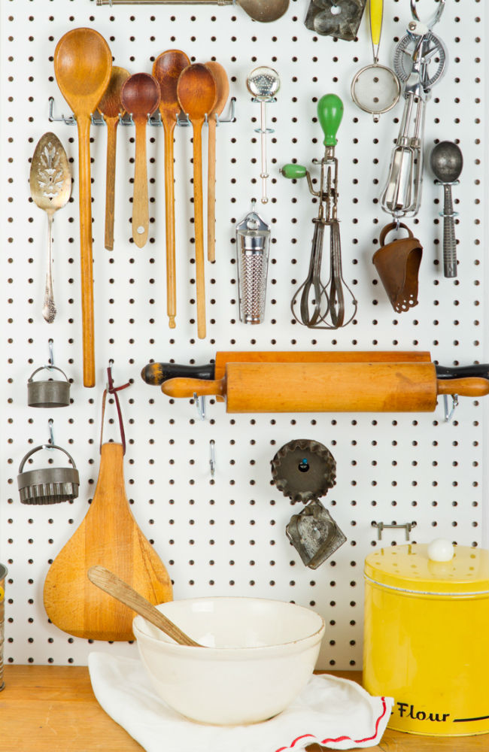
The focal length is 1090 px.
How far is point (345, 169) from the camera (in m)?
1.407
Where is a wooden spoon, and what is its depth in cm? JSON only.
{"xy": [84, 100], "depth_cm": 136.4}
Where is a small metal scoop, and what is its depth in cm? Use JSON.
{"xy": [447, 179], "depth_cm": 138.1}
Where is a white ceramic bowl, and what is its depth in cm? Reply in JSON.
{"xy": [232, 657], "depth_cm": 117.7}
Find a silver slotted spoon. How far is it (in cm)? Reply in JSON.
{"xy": [50, 199], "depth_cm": 139.2}
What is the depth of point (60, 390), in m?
1.359
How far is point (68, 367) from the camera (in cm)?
142.0
